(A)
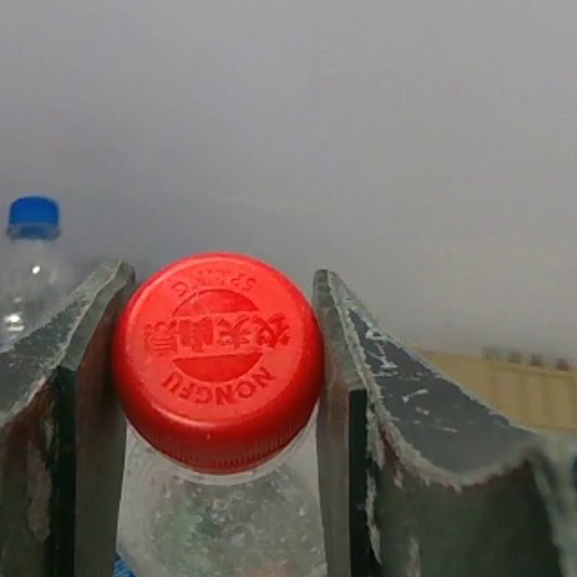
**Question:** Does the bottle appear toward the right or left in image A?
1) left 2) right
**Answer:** 1

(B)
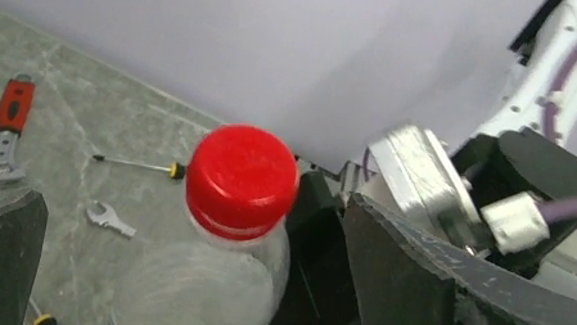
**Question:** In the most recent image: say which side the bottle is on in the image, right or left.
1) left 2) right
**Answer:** 1

